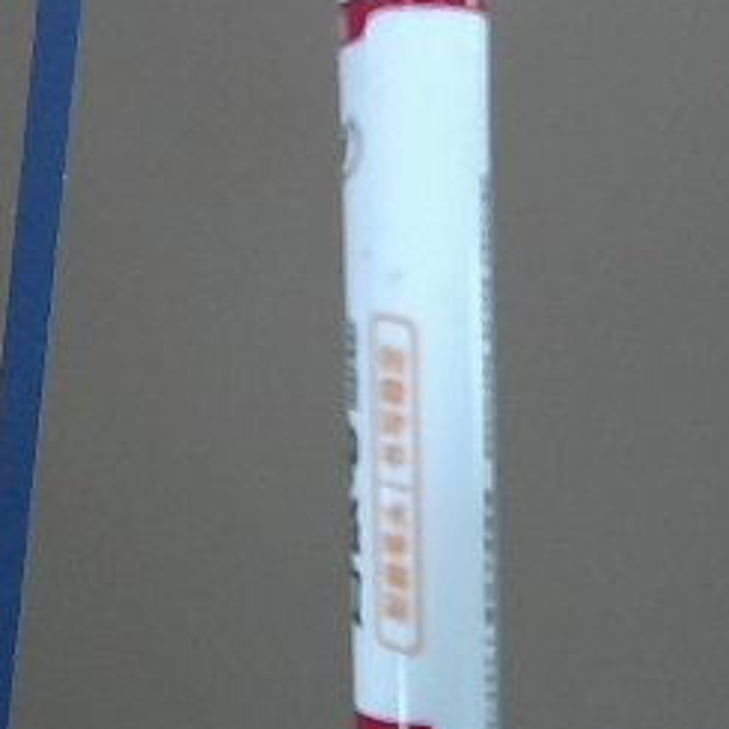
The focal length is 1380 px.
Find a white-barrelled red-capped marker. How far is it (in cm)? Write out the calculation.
Pixel: (406, 554)
Opposite edges: (356, 494), (493, 491)
Size in pixels = sqrt((493 - 356)^2 + (494 - 491)^2) = 137 px
Physical size: about 1.3 cm
Depth = focal length * physical size / size in pixels = 1380 * 1.3 / 137 = 13.1 cm
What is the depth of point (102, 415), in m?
0.33
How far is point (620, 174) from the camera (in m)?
0.34
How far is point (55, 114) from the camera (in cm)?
32.3
